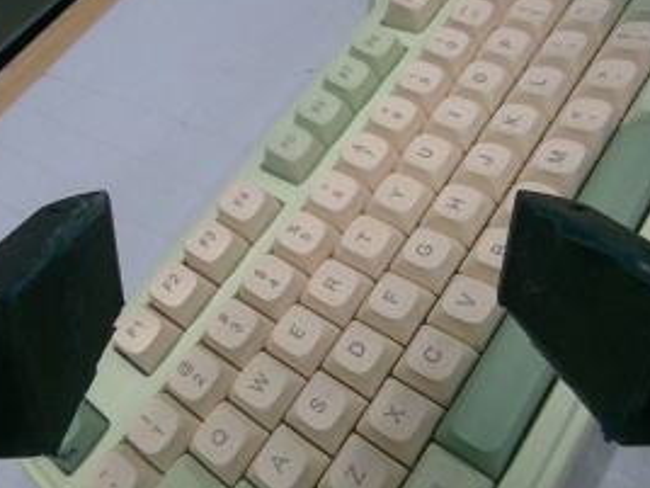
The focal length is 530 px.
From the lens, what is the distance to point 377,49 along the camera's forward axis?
0.210 metres

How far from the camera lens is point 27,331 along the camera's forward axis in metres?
0.069

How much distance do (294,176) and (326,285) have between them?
0.158 feet

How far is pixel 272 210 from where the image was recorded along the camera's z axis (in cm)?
18.7

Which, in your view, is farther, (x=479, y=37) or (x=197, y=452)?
(x=479, y=37)

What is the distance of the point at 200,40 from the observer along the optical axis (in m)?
0.321

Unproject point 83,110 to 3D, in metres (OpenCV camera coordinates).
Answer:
(-0.150, -0.083, 0.317)

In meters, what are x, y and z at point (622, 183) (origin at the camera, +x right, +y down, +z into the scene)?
(0.086, -0.018, 0.161)

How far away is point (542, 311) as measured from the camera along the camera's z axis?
9.6 centimetres

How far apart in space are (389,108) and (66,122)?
0.722 ft

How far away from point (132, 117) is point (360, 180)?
0.175 metres

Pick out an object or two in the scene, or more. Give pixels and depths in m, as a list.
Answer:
- keyboard (398, 258): 0.166 m

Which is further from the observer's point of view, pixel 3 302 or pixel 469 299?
pixel 469 299

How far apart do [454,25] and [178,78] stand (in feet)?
0.545

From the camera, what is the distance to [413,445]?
0.136m

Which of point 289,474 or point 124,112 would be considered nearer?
point 289,474

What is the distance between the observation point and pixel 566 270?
3.53 inches

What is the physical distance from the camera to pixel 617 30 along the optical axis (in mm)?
192
